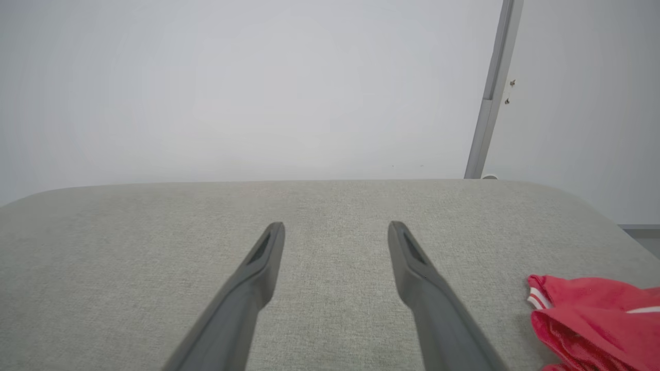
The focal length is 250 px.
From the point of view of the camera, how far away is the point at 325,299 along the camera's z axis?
0.750 ft

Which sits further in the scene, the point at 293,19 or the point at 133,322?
the point at 293,19

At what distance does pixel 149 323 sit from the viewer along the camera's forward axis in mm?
218

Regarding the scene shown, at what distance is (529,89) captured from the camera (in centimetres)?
50.0

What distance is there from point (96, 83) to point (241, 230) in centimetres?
50.7

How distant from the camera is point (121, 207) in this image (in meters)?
0.401

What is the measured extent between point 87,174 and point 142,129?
0.222 m

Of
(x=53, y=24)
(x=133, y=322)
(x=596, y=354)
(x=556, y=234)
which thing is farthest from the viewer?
(x=53, y=24)

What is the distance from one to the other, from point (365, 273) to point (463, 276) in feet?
0.306

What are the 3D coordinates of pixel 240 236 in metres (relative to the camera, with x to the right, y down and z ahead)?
(-0.106, 0.063, 0.306)

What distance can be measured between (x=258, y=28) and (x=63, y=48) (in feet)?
1.311

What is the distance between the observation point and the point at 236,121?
55.7 cm

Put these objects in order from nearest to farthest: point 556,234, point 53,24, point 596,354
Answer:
point 596,354 → point 556,234 → point 53,24

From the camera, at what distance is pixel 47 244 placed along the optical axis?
0.326 m

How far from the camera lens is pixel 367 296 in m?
0.229

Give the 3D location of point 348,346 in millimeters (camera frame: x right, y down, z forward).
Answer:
(15, 125, 195)

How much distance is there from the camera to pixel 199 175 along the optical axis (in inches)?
24.52

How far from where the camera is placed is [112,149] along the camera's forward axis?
0.594 m

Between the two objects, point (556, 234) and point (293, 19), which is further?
point (293, 19)

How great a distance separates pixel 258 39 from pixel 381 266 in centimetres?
46.6

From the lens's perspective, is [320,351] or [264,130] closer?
[320,351]

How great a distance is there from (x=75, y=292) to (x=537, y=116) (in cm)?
79.0

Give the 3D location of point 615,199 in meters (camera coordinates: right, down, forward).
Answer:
(0.716, 0.038, 0.604)
